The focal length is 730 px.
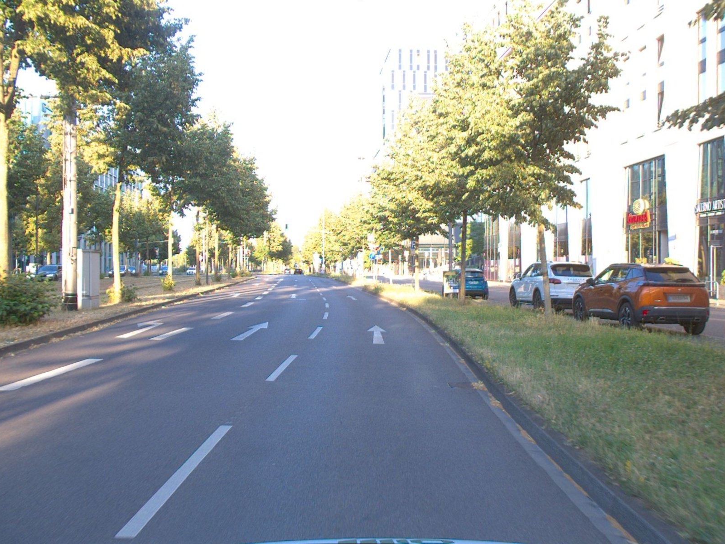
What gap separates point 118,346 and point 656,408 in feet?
31.5

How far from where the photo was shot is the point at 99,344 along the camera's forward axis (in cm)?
1383

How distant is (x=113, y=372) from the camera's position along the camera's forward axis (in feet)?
34.1

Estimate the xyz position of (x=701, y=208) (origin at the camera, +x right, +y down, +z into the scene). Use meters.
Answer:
(15.85, -2.84, 34.29)

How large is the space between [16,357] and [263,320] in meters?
9.03

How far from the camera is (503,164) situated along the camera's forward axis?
50.6 feet

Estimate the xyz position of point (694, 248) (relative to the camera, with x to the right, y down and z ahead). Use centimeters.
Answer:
(1596, -106, 3524)

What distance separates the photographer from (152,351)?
13004 millimetres

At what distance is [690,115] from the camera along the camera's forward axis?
7.72 meters

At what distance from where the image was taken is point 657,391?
8407 mm

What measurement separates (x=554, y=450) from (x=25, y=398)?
5.96 m

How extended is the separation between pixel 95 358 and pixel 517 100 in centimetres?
1037

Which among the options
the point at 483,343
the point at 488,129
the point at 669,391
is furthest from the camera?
the point at 488,129

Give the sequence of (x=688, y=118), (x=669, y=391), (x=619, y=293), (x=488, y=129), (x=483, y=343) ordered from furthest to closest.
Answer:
(x=619, y=293)
(x=488, y=129)
(x=483, y=343)
(x=669, y=391)
(x=688, y=118)

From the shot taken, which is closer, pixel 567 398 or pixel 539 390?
pixel 567 398

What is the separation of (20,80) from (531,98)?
10.8 metres

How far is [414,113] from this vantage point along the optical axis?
116 ft

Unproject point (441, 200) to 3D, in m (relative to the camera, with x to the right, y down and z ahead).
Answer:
(2.65, -2.29, 24.57)

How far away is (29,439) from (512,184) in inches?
497

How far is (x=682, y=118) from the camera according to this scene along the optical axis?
25.6ft

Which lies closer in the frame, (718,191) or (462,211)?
(462,211)

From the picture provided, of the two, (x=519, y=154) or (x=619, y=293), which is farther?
(x=619, y=293)

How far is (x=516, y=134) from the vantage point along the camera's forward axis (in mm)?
14761
